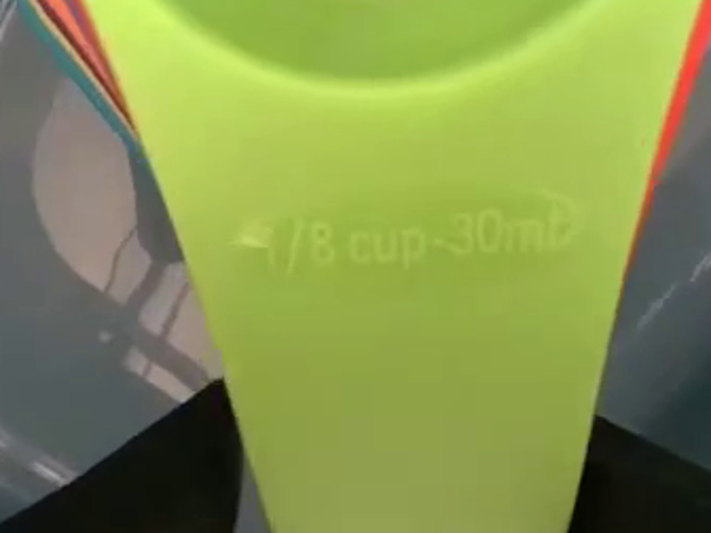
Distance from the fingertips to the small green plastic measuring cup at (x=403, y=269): 56mm.
